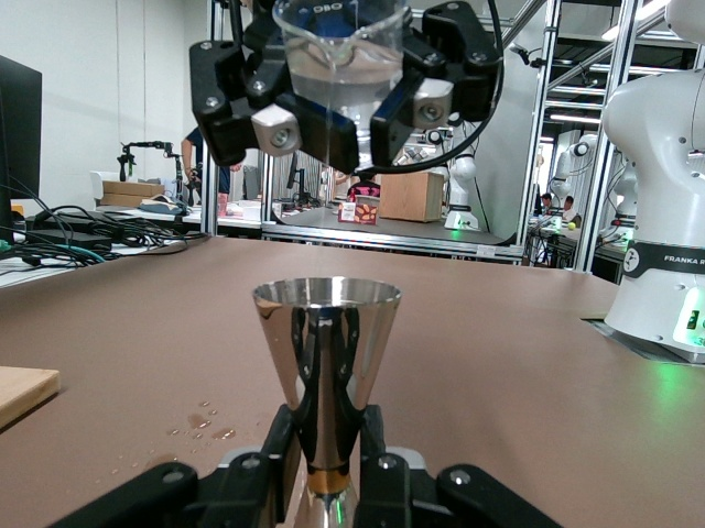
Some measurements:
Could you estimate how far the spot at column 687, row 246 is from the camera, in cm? 57.8 cm
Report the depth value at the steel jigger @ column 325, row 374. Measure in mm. 115 mm
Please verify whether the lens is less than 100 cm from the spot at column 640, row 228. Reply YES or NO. YES
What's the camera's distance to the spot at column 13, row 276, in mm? 732 mm
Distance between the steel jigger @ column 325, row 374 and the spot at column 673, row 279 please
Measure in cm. 65.1 cm
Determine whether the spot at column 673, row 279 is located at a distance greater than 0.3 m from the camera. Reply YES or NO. YES
